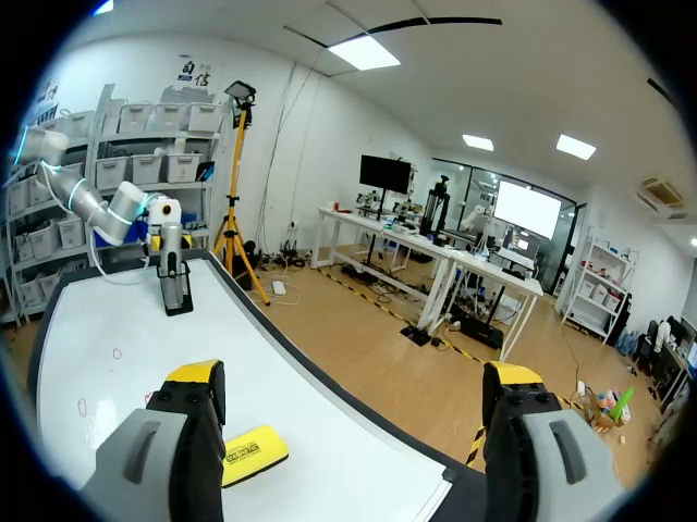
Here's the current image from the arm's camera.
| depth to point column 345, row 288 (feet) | 8.1 |
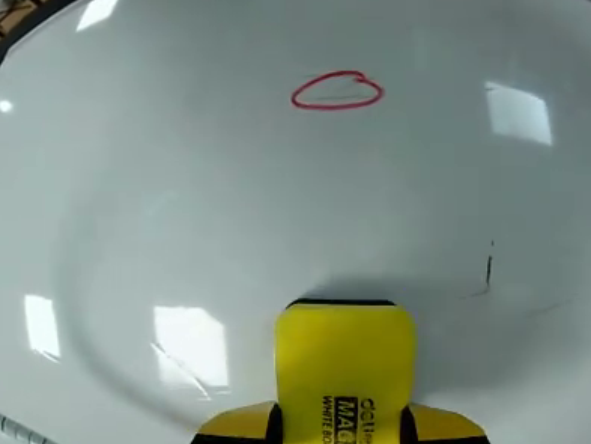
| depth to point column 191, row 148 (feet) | 0.5 |
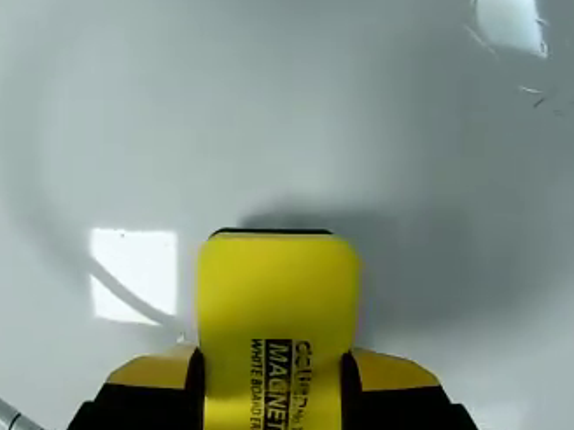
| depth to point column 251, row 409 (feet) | 0.3 |
